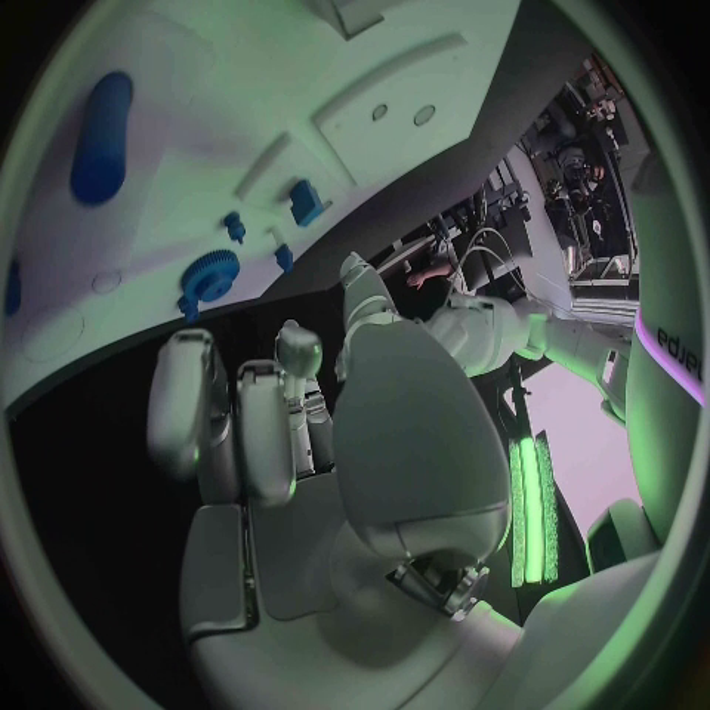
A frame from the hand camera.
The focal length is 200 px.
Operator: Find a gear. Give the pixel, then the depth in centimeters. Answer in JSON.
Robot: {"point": [210, 275], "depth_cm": 15.2}
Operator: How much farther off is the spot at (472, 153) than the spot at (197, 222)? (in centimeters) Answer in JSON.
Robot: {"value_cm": 11.8}
